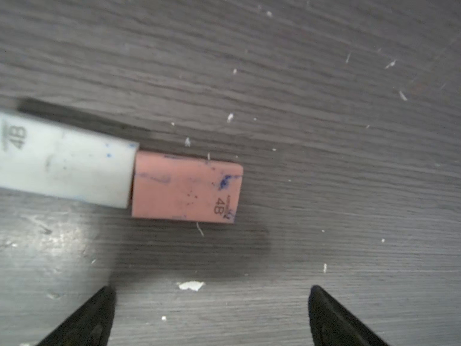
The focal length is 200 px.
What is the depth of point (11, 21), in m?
0.066
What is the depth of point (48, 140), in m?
0.070
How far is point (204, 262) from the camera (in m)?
0.102
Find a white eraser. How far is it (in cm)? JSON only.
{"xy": [63, 159], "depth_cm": 7.3}
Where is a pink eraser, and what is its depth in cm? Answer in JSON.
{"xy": [187, 188], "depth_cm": 8.3}
